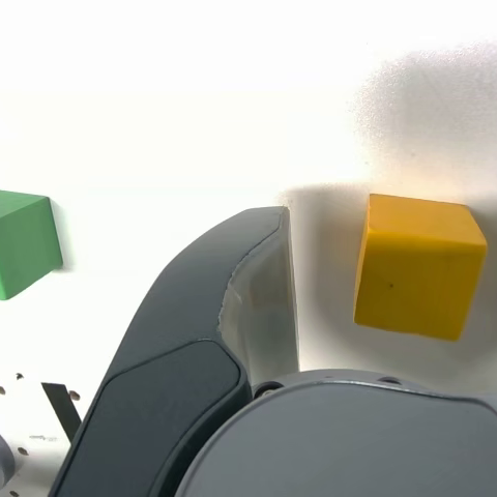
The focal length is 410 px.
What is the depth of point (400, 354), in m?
0.207
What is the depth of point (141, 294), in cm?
22.5
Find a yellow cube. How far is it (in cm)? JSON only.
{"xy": [424, 249], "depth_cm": 13.7}
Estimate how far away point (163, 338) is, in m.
0.077
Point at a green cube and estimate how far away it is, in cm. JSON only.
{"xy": [7, 242], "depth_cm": 18.7}
